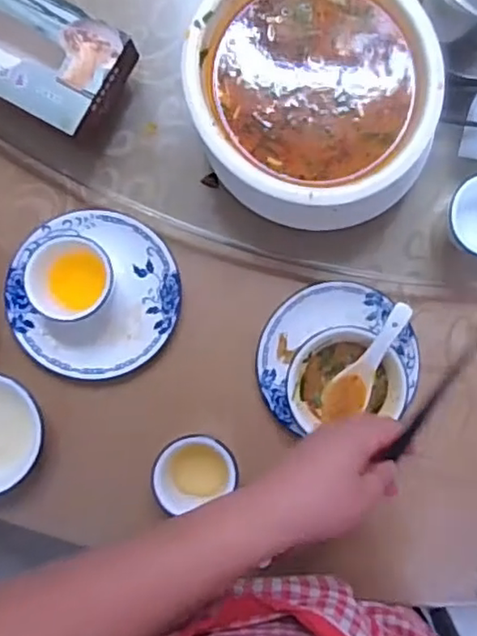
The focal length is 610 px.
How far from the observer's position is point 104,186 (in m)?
0.634

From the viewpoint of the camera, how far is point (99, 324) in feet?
2.076

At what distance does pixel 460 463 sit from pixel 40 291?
0.444 metres

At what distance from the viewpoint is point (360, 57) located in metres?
0.523

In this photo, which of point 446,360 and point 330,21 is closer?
point 330,21

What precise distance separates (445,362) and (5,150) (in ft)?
1.634

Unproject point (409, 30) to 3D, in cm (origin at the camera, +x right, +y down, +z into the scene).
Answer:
(15.1, -25.3, 50.8)

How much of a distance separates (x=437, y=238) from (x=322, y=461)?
30.2cm

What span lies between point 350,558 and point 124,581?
0.313m

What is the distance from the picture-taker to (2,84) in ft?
1.848

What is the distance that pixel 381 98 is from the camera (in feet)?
1.715

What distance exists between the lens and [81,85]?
556 millimetres

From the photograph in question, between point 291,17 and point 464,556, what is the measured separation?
0.535 metres

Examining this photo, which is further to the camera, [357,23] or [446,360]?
[446,360]

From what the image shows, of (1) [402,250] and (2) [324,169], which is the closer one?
(2) [324,169]

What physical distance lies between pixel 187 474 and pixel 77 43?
40.5cm

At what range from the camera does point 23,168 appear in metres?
0.655

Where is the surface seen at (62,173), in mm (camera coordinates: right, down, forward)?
(-171, -147, 645)

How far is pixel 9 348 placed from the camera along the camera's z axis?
0.641 metres

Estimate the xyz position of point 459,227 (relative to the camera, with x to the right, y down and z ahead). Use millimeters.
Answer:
(203, -83, 529)

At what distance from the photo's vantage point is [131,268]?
2.063ft
